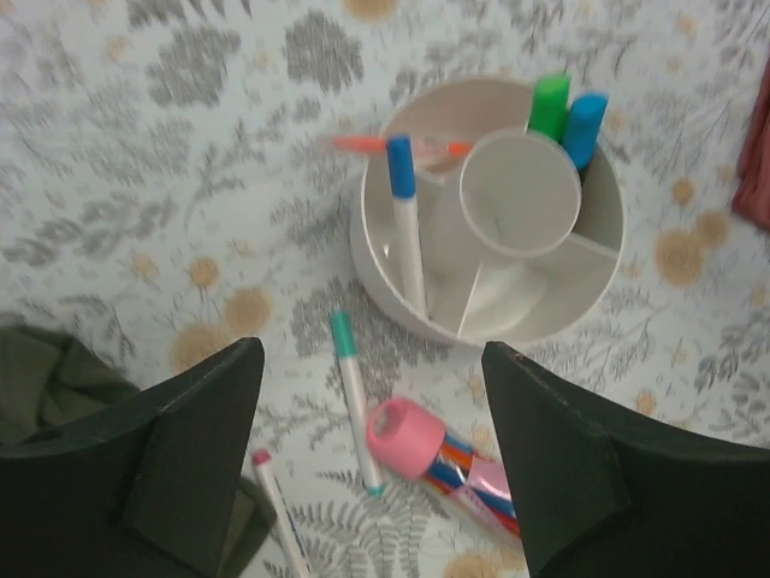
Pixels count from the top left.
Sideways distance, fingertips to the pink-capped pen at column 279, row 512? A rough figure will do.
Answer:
Left 6 cm.
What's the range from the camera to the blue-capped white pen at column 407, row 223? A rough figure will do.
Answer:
25 cm.
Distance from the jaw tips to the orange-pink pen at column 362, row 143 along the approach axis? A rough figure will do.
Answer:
13 cm.
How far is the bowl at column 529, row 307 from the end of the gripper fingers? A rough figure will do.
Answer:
17 cm.
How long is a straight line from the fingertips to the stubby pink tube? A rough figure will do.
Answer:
17 cm.
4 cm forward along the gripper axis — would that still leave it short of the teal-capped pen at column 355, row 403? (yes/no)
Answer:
Yes.
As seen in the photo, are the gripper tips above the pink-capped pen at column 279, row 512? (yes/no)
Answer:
Yes.
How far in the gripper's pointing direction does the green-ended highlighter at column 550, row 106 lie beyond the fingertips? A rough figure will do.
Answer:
15 cm.
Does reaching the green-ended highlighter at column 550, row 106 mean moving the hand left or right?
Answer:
Right.
